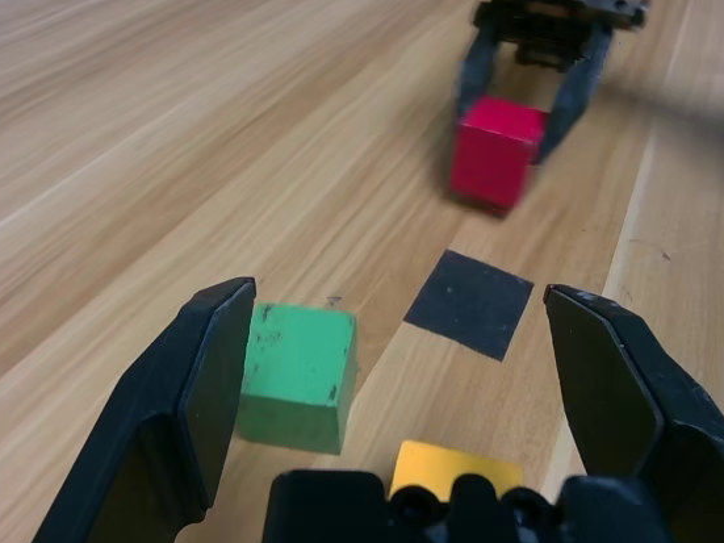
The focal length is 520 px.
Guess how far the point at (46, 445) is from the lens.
0.202 m.
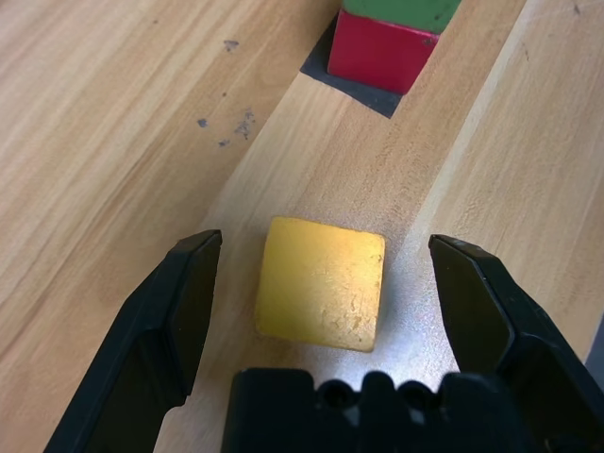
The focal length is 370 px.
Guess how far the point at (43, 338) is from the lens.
0.146 m.
